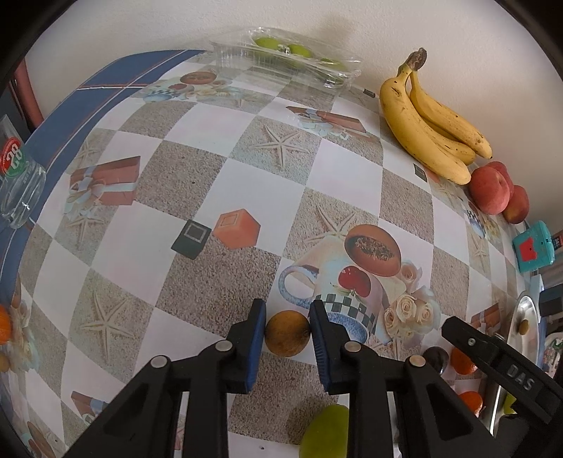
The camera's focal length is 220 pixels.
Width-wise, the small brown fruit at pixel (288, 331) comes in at 0.02 m.
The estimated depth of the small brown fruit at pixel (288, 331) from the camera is 0.10 m.
